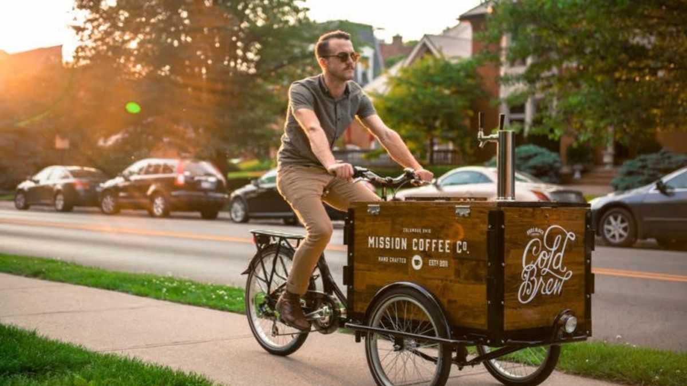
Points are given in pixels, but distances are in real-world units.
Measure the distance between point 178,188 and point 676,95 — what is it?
13.8 meters

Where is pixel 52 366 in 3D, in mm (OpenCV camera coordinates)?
(-1772, 1060, 5883)

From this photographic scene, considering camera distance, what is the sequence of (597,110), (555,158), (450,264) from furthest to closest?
(555,158) → (597,110) → (450,264)

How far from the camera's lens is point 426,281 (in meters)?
5.25

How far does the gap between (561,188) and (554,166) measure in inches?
605

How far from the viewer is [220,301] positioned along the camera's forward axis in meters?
9.30

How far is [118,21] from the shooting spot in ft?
126

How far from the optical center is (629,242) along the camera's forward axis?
1712cm

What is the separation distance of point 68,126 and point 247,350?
3496 centimetres

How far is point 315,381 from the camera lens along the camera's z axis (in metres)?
5.91

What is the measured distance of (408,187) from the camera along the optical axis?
37219mm

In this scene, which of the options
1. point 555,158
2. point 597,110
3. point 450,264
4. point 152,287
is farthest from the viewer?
point 555,158

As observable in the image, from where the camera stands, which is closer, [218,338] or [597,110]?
[218,338]

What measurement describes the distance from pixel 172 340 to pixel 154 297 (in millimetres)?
2514

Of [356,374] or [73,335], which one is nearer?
[356,374]

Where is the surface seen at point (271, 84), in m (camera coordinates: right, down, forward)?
(-3.05, -4.60, 41.06)

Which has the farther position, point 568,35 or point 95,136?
point 95,136

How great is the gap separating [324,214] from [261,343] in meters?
1.30

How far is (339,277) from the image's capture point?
11969 mm

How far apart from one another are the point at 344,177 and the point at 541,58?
1726cm

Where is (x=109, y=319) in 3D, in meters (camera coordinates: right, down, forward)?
(-1.98, 1.07, 8.15)

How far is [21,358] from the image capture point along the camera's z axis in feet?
19.4

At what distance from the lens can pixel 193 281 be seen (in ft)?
37.1
